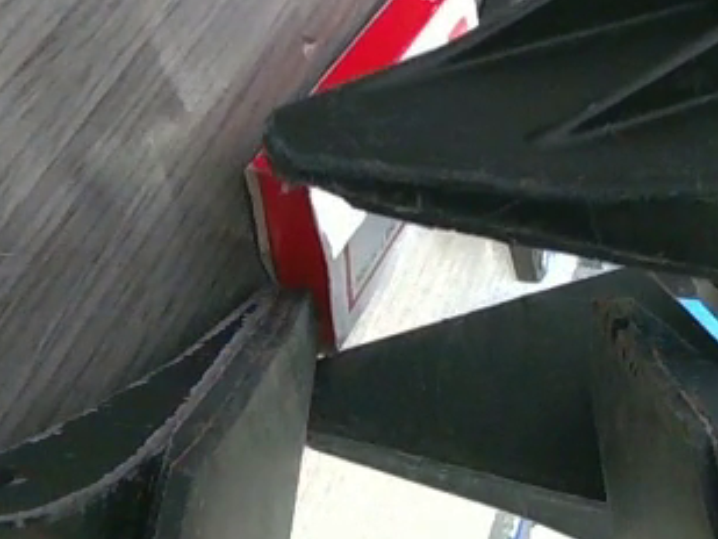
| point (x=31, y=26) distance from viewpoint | 9.4 centimetres |
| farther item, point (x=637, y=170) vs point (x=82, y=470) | point (x=637, y=170) |
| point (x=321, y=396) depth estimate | 15.6 centimetres |
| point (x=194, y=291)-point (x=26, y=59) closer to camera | point (x=26, y=59) |
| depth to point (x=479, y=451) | 14.6 centimetres |
